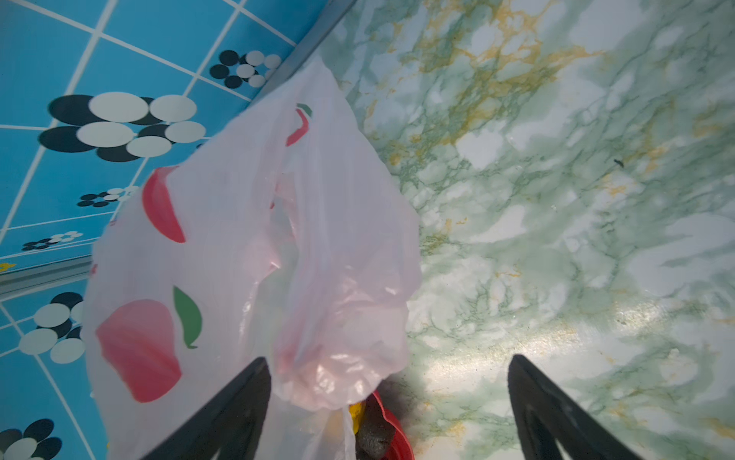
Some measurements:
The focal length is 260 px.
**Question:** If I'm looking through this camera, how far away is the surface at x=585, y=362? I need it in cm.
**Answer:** Estimated at 28.0 cm.

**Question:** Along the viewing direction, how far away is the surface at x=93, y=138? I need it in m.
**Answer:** Approximately 0.354 m.

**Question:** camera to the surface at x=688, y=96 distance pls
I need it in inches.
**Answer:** The camera is 8.4 in from the surface at x=688, y=96.

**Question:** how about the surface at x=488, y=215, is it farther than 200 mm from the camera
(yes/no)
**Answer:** Yes

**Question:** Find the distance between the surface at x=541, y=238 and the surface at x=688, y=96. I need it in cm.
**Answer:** It's about 15.8 cm.

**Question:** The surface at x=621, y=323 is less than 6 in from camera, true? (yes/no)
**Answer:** No

